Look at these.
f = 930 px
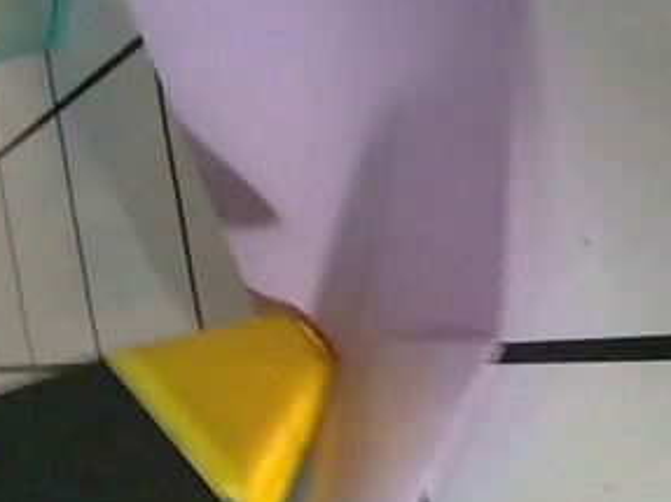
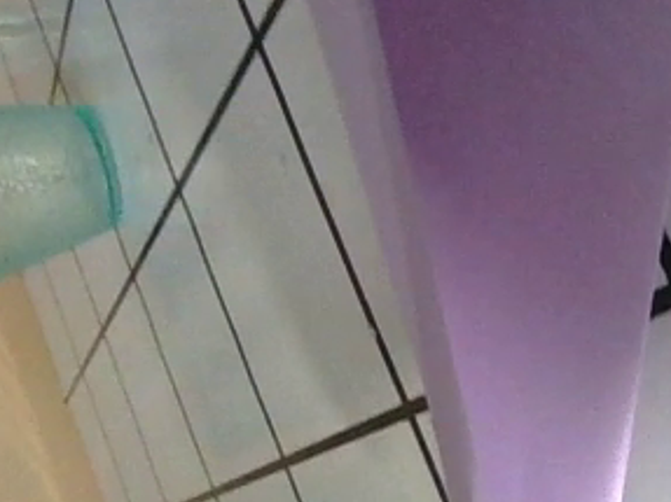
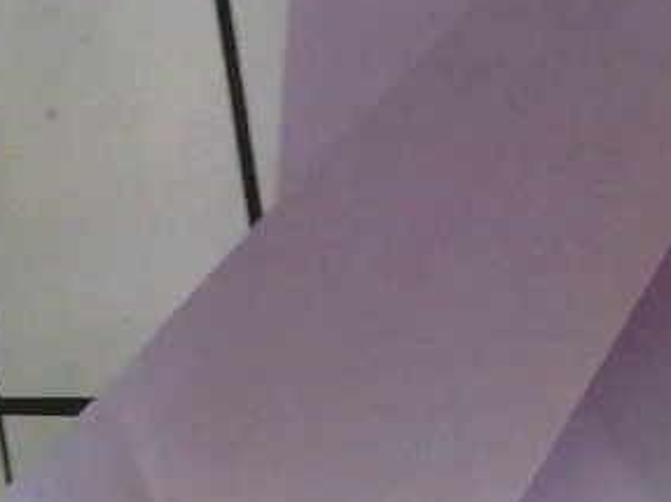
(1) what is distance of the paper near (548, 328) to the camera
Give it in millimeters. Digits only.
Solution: 100
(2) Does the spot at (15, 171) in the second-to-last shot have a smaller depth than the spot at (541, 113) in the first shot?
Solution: no
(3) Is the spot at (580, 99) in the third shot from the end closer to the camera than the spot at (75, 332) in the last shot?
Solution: yes
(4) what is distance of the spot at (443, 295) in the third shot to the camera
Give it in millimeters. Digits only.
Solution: 106
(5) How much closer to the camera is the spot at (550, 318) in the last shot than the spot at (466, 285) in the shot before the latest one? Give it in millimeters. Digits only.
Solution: 59
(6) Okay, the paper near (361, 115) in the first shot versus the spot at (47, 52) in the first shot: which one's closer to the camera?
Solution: paper near (361, 115) in the first shot
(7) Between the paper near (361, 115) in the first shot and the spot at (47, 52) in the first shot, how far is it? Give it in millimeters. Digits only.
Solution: 210
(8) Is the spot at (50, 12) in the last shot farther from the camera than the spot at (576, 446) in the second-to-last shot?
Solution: yes
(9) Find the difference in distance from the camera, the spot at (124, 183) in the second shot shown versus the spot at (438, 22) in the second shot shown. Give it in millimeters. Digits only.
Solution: 233
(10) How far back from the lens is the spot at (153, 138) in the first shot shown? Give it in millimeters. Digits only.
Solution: 295
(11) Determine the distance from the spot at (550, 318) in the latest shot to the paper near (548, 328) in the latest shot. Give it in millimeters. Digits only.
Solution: 1
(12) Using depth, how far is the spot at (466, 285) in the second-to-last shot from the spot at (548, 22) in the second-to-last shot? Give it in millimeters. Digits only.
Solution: 47
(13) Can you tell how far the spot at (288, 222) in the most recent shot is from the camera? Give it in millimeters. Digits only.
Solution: 119
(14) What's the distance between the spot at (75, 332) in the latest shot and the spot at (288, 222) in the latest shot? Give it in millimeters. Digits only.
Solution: 84
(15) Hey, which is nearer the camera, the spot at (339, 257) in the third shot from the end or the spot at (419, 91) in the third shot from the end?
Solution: spot at (419, 91) in the third shot from the end
